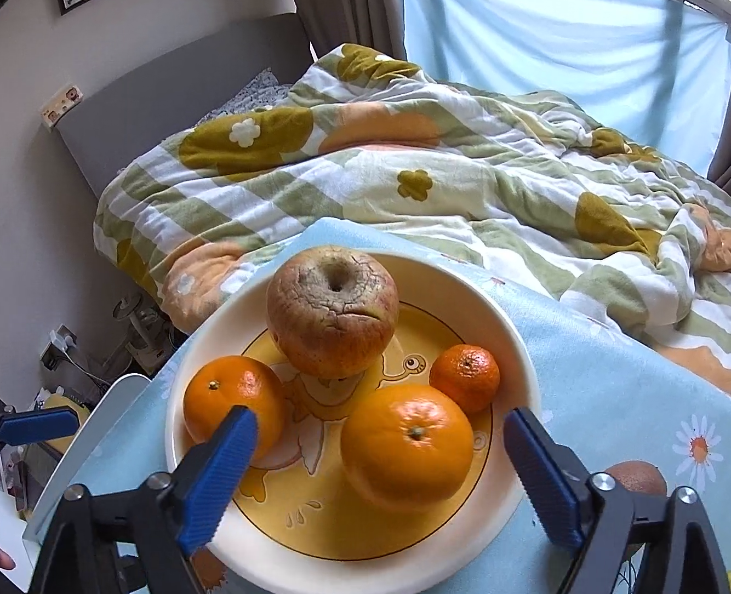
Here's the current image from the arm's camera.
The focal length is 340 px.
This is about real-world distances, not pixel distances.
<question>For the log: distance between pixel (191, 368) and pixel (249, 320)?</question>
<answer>around 50 millimeters</answer>
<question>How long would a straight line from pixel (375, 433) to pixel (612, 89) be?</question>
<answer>around 1363 millimeters</answer>
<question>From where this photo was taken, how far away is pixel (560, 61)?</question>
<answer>around 846 millimeters</answer>
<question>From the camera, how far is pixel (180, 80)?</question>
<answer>around 841 millimeters</answer>
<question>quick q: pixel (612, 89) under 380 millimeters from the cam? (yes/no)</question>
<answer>no</answer>
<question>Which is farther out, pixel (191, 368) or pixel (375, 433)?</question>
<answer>pixel (191, 368)</answer>
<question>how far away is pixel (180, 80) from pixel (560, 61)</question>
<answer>around 1320 millimeters</answer>
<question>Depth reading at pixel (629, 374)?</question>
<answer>around 164 millimeters</answer>
